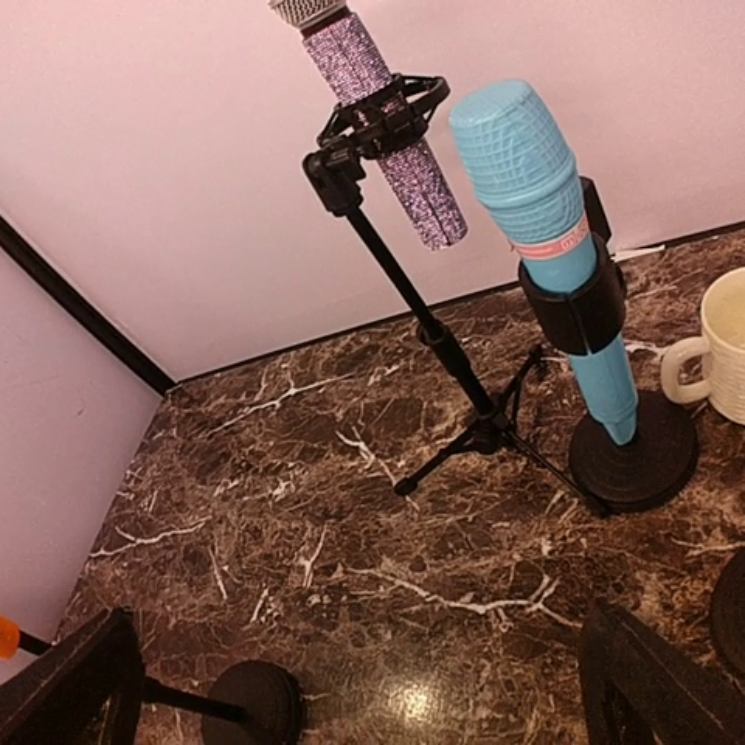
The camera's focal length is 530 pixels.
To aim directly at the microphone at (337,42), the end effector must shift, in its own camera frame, up.
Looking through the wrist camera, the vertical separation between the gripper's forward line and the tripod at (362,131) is 9 cm up.
